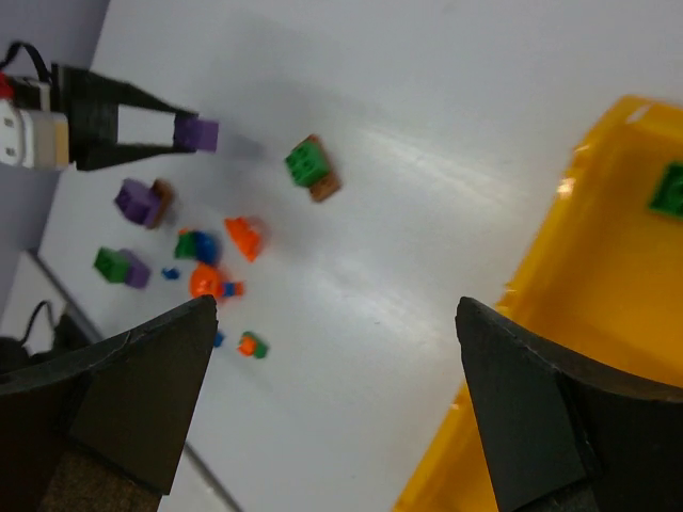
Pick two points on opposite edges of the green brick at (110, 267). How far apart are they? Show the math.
Actual span: about 3.9 cm
Opposite edges: (106, 279), (117, 251)
Apparent span = sqrt((117 - 106)^2 + (279 - 251)^2) = 30 px
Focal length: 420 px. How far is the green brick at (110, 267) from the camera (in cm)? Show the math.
Depth = focal length * actual span / apparent span = 420 * 3.9 / 30 = 54.6 cm
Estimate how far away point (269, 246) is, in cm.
45.7
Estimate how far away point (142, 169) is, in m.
0.591
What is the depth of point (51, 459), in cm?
6.9
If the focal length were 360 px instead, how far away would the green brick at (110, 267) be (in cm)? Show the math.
Depth = focal length * actual span / apparent span = 360 * 3.9 / 30 = 46.8 cm
